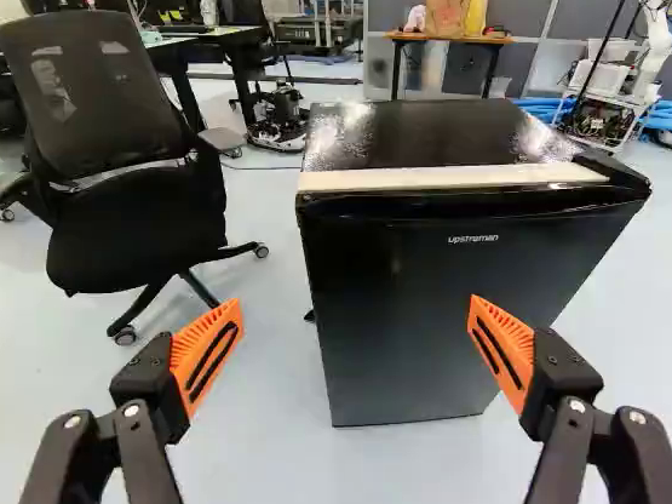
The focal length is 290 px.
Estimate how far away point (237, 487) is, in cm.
76.6
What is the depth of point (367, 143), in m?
0.474
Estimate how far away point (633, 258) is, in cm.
141.5
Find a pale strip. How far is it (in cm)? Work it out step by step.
Position in the image: (441, 177)
Edges: (298, 183), (595, 173)
Size in the image = sqrt((595 - 298)**2 + (183 - 173)**2) = 297 px
Physical size ~ 41.3 cm
Depth = focal length * physical size / size in the image = 290 * 41.3 / 297 = 40.3 cm
